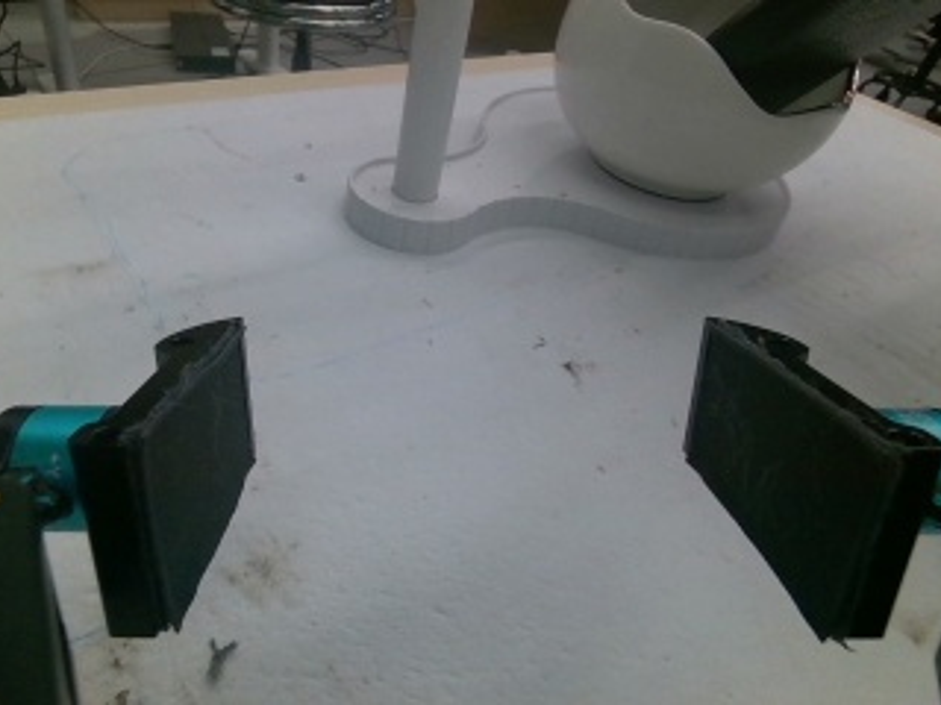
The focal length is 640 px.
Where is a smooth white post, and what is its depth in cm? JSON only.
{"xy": [416, 142], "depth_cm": 26.0}
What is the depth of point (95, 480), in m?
0.07
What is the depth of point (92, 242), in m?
0.24
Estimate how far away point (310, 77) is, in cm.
39.6
